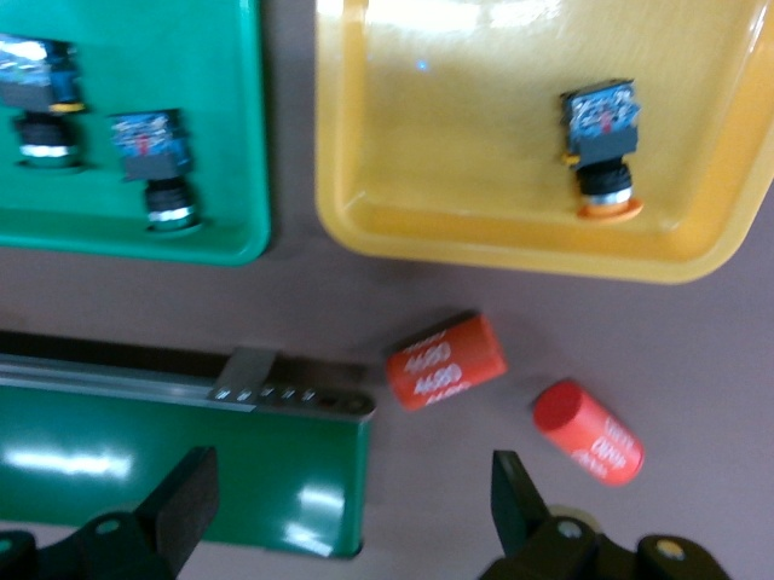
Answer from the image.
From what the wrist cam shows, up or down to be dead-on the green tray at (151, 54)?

Camera frame says up.

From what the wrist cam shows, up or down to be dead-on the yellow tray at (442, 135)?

Camera frame says up.

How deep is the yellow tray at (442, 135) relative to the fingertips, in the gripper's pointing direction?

14.8 cm.

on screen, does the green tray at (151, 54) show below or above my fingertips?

The green tray at (151, 54) appears above the fingertips in the picture.

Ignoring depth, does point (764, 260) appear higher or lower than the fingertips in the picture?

Point (764, 260) is higher in the picture.

